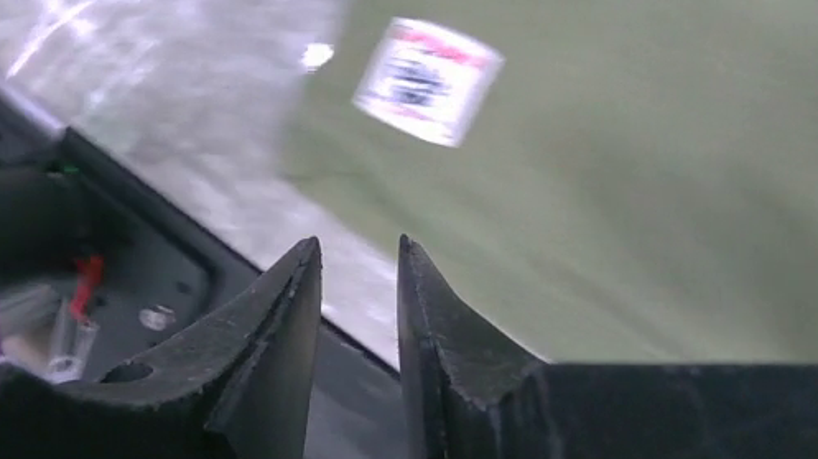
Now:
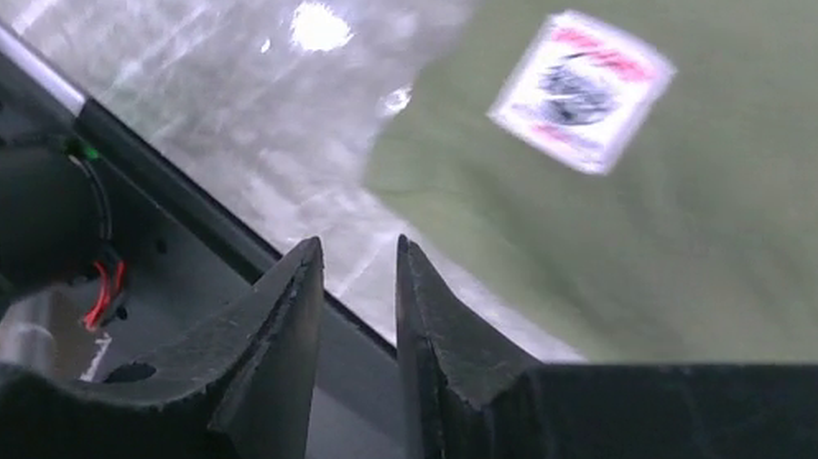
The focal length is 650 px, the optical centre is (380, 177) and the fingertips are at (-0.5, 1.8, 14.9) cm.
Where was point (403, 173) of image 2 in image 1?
[305, 161]
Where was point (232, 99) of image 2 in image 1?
[175, 115]
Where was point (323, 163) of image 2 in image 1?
[247, 161]
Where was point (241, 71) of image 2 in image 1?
[180, 92]
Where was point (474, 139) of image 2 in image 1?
[354, 128]
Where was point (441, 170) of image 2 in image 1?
[333, 156]
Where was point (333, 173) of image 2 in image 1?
[255, 168]
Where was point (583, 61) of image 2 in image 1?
[423, 54]
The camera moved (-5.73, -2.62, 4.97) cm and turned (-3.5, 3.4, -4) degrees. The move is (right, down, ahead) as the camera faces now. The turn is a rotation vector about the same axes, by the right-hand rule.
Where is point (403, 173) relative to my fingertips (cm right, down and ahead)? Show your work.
Match in image 1: (305, 161)
Lens distortion: small
Corrected for the turn = (305, 161) rotated by (3.5, -3.4, 4) degrees = (268, 114)
Shift in x = 268 − 403 = -135 px
Pixels from centre = 268 − 380 = -112 px
Depth = (focal length × move right − pixels from centre × move ahead) / shift = (650 × (-5.73) − (-112) × 4.97) / (-135) = (-3724.5 − (-556.64)) / (-135) = -3167.86 / (-135) = 23.5 cm
Right of the camera = (x − centre x) × depth / focal length = (403 − 380) × 23.5 / 650 = 0.8 cm
Down from the camera = (y − centre y) × depth / focal length = (173 − 177) × 23.5 / 650 = -0.1 cm
From the fingertips = (right, down, depth) − fingertips = (0.8, -0.1, 23.5) − (-0.5, 1.8, 14.9) = (1.3, -1.9, 8.6) cm
Between the fingers? no
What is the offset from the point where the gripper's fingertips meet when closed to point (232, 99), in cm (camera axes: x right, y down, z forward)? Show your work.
Match in image 1: (175, 115)
Lens distortion: small
Corrected for the turn = (175, 115) rotated by (3.5, -3.4, 4) degrees = (136, 57)
Shift in x = 136 − 232 = -96 px
Pixels from centre = 136 − 380 = -244 px
Depth = (focal length × move right − pixels from centre × move ahead) / shift = (650 × (-5.73) − (-244) × 4.97) / (-96) = (-3724.5 − (-1212.68)) / (-96) = -2511.82 / (-96) = 26.2 cm
Right of the camera = (x − centre x) × depth / focal length = (232 − 380) × 26.2 / 650 = -6.0 cm
Down from the camera = (y − centre y) × depth / focal length = (99 − 177) × 26.2 / 650 = -3.1 cm
From the fingertips = (right, down, depth) − fingertips = (-6.0, -3.1, 26.2) − (-0.5, 1.8, 14.9) = (-5.5, -4.9, 11.3) cm
Between the fingers? no
